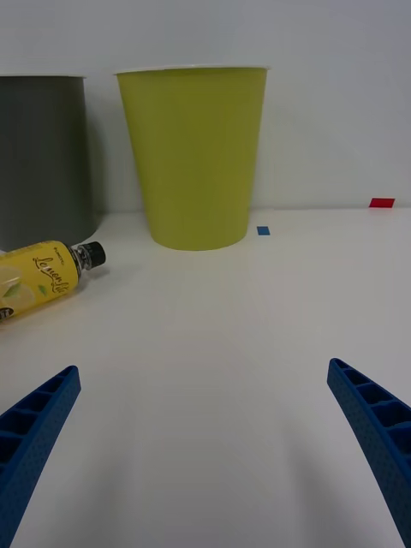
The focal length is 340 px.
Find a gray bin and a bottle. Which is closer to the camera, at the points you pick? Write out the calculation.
Gray bin: at (44, 172), depth ≈ 45.0 cm
Bottle: at (25, 278), depth ≈ 33.5 cm
Compare the depths: 33.5 < 45.0
Closer: bottle
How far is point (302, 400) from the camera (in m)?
0.253
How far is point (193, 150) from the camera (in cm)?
41.2
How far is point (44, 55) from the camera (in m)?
0.519
